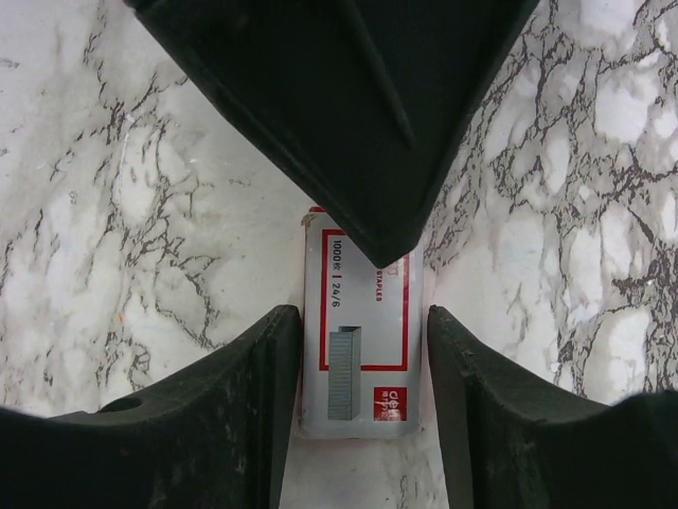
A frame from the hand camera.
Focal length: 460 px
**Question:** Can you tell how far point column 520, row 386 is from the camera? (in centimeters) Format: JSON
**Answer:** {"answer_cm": 7.8}

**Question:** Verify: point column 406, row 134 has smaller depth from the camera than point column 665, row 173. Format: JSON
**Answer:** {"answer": true}

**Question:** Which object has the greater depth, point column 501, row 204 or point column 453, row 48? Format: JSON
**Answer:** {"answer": "point column 501, row 204"}

